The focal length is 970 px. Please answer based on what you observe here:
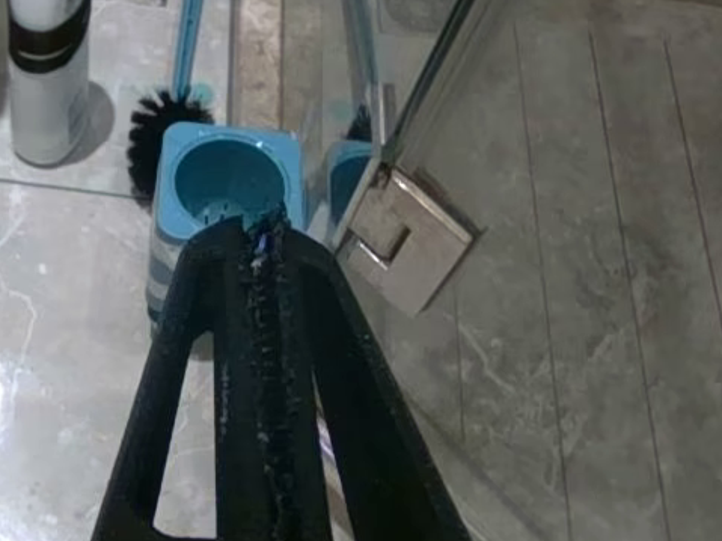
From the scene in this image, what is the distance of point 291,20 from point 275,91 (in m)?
0.085

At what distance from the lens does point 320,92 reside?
79.6cm

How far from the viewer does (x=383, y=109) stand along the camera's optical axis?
54.5cm

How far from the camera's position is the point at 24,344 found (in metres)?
0.751

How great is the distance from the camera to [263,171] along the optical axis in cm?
71.1

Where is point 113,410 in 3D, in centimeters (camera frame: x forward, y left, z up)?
(74.0, 19.5, -11.0)

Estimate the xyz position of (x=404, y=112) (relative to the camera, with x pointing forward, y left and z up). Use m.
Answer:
(0.504, -0.019, 0.080)

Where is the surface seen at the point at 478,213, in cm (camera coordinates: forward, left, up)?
(51.8, -5.6, 2.9)

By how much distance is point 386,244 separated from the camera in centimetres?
56.0

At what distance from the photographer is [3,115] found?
2.763 ft

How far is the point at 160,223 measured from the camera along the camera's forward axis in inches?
25.55

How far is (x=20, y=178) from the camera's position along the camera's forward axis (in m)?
0.820

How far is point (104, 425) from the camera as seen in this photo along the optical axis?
0.735 metres
